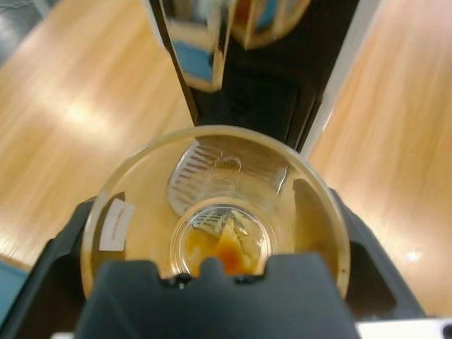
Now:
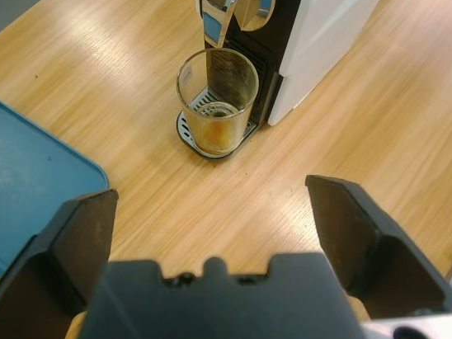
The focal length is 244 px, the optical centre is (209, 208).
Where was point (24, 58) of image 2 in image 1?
out of view
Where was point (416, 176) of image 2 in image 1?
out of view
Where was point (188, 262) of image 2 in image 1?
out of view
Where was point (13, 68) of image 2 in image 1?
out of view
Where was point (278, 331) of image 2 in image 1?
on the gripper
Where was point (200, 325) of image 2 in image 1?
on the gripper
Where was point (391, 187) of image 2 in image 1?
out of view
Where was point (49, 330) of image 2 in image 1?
on the gripper
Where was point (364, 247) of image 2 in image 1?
on the gripper
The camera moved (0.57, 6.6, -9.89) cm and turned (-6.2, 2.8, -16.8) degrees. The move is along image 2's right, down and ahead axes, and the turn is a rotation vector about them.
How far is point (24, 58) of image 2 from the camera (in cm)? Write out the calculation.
Same point in image 1: out of view, so can't triangulate
Depth ≈ 35.2 cm
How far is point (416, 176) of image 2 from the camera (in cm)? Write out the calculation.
Same point in image 1: out of view, so can't triangulate
Depth ≈ 30.8 cm
